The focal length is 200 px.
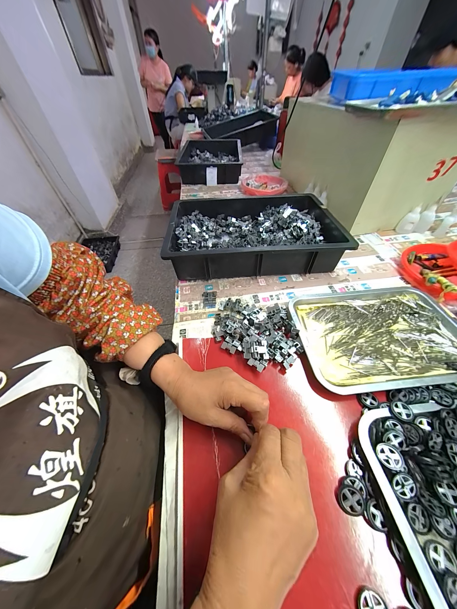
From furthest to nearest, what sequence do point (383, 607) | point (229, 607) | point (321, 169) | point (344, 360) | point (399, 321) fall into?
1. point (321, 169)
2. point (399, 321)
3. point (344, 360)
4. point (383, 607)
5. point (229, 607)

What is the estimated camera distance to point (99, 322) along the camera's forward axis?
27.3cm

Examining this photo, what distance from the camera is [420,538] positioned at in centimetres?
21.9

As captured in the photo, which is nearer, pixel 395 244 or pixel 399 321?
pixel 399 321

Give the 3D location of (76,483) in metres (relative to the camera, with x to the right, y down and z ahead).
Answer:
(-0.127, 0.149, 0.167)

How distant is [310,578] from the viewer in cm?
20.7

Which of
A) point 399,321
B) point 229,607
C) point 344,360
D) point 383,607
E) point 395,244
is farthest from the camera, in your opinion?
point 395,244

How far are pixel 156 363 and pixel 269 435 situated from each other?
171 mm

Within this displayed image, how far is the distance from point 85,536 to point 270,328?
34.8cm

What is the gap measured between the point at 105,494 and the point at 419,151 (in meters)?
0.911

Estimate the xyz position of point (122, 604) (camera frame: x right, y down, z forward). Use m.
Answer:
(-0.120, 0.339, 0.227)

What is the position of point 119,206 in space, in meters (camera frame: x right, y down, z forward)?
(-1.280, -1.146, 2.357)

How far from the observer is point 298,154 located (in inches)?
43.03

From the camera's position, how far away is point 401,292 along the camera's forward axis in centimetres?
45.5

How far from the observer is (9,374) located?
151mm

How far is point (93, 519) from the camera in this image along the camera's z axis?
204 millimetres

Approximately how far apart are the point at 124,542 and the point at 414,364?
48.7cm

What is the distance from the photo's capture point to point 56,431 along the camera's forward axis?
0.560 feet

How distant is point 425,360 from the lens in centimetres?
35.7

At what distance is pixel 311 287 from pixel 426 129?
447mm

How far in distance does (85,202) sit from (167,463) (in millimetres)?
2098

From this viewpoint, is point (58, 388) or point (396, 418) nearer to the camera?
point (58, 388)

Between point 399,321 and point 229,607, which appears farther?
point 399,321
